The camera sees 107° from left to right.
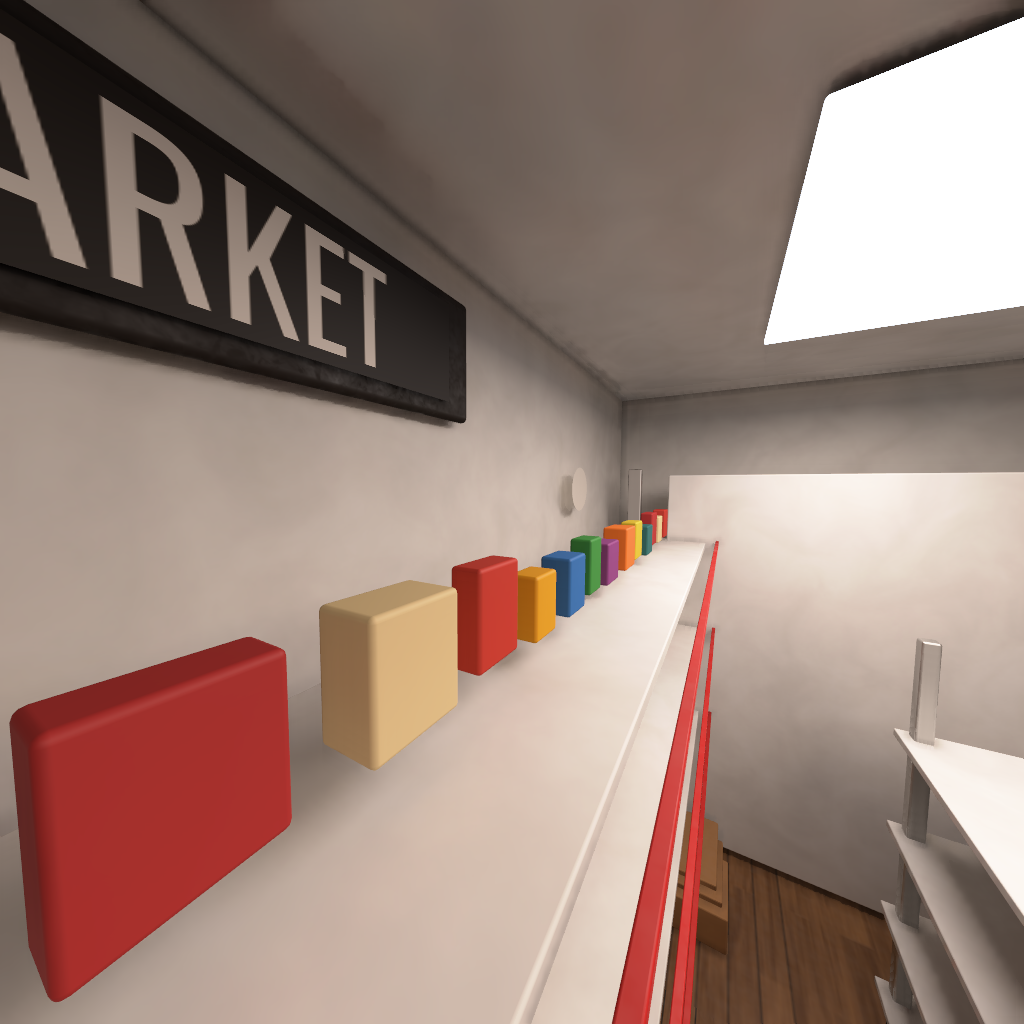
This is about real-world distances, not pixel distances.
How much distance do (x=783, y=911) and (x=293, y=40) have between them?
4.170 m

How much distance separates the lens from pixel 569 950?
0.794 meters

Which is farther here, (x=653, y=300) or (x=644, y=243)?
(x=653, y=300)

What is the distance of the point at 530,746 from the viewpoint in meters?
0.546

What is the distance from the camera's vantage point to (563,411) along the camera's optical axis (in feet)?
7.343

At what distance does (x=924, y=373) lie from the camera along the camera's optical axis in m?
2.467

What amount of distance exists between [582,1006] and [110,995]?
83.7 cm

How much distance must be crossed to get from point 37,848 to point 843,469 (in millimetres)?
3663

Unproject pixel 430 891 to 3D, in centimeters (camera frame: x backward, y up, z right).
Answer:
(-35.0, -35.4, -7.6)

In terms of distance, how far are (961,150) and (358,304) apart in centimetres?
138.0

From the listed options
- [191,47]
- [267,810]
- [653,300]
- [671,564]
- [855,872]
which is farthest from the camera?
[855,872]

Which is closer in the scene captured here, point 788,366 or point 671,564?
point 671,564

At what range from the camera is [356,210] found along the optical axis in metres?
0.976

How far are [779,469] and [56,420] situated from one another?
3.587m

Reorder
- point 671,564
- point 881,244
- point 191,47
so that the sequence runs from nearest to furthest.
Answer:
point 191,47 < point 881,244 < point 671,564

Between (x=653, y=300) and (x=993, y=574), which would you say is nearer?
(x=653, y=300)

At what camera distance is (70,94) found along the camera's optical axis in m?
0.500

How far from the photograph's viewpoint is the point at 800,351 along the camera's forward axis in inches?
85.27

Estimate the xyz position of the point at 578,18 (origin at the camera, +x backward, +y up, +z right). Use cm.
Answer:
(-63.3, 83.2, 11.2)

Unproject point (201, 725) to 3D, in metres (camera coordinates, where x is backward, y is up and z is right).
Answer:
(-0.278, -0.158, -0.230)

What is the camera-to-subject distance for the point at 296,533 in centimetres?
87.2

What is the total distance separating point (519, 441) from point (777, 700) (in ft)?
7.779

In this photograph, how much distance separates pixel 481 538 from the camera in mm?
1536
